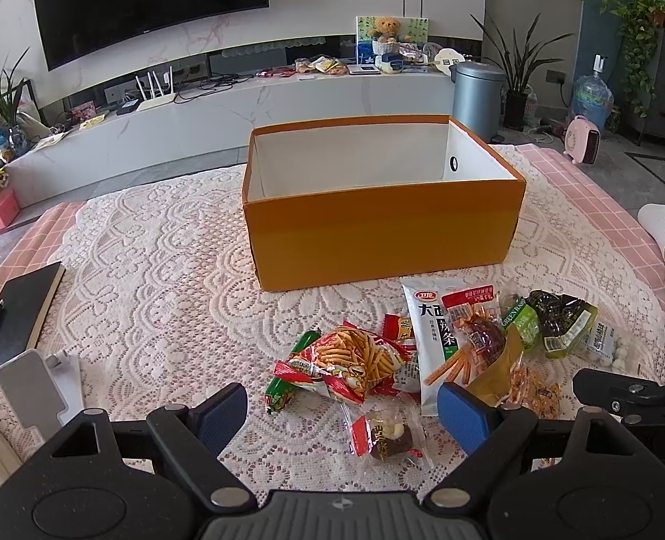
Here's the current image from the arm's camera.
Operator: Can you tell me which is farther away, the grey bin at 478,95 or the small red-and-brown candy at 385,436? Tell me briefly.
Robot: The grey bin, I'd say.
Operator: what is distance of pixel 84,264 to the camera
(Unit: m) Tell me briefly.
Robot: Roughly 0.474 meters.
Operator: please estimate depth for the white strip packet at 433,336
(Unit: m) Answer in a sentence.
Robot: The depth is 0.301 meters.
